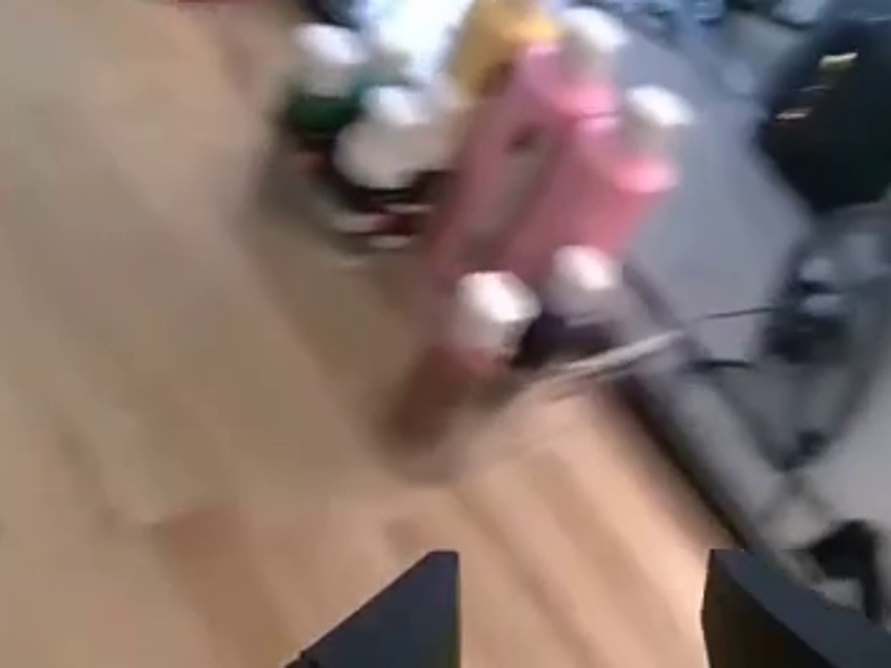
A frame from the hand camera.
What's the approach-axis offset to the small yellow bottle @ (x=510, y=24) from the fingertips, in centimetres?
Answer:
34.5 centimetres
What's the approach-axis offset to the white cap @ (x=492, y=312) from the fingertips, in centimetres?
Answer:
23.8 centimetres
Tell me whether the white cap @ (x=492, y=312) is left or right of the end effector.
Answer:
left
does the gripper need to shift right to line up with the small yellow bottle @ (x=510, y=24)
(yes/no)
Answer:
no
